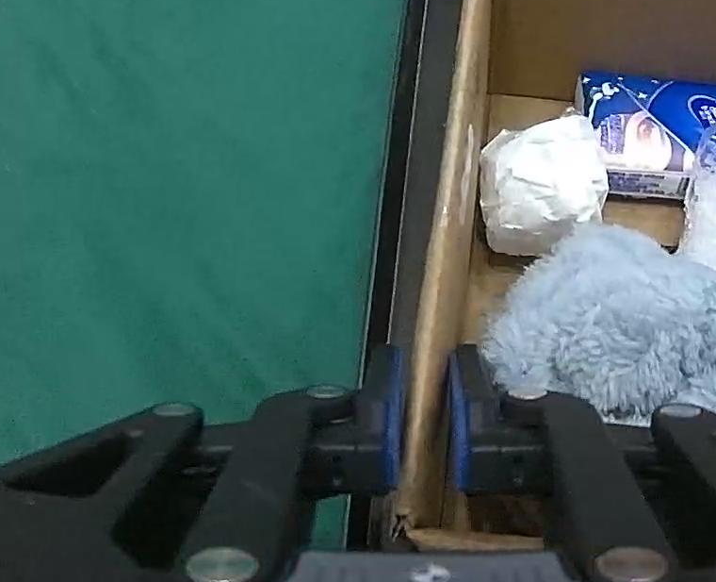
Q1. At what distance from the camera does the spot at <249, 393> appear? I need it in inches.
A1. 9.6 inches

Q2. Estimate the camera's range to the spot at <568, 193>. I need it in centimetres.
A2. 20.9 centimetres

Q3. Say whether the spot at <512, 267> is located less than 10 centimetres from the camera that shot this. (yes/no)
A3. no

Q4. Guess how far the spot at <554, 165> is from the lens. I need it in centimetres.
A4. 21.2 centimetres

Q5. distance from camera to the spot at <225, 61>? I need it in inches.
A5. 12.4 inches

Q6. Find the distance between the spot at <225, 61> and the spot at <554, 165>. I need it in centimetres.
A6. 17.6 centimetres

